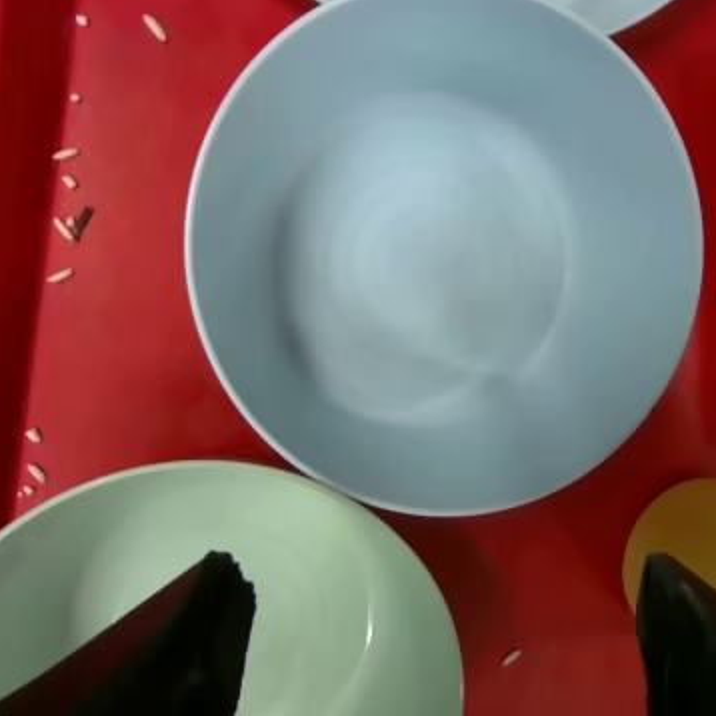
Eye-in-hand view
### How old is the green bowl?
The photo can't show how old it is.

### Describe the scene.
A pale blue bowl and a pale green bowl sit on a red surface, with part of another pale dish at the top edge and a yellow object at the right. Small pale grains that look like rice are scattered about, mostly along the left side. Dark gripper fingers reach in from the bottom corners.

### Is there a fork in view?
No, there isn't.

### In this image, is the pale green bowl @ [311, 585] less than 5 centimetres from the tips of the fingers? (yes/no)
No

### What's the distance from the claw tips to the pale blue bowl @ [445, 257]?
11.6 centimetres

